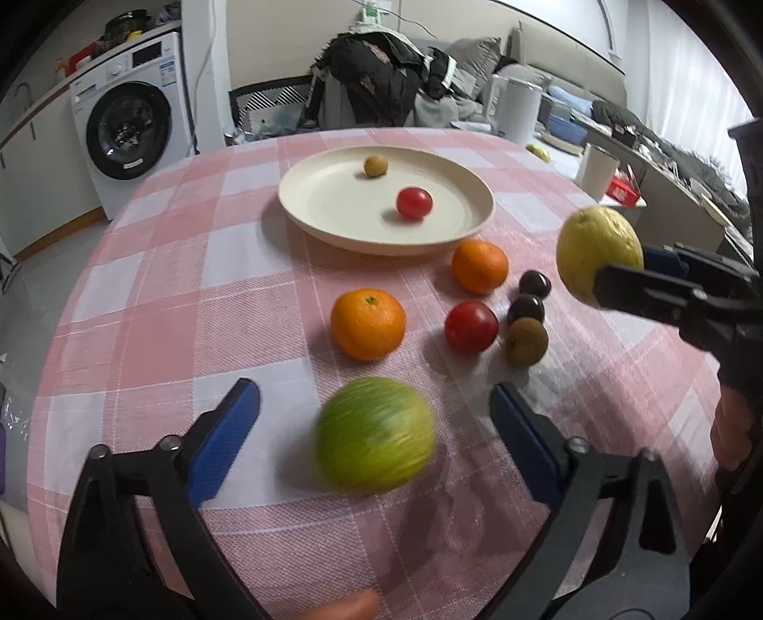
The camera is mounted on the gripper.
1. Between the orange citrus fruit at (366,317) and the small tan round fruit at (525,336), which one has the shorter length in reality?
The small tan round fruit
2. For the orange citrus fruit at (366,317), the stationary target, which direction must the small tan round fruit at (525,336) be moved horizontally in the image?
Left
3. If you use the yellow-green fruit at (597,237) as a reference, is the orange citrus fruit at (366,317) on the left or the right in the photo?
Left
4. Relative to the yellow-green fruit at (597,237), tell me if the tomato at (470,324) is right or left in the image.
Left
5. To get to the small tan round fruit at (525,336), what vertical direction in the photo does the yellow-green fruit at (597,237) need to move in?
Down
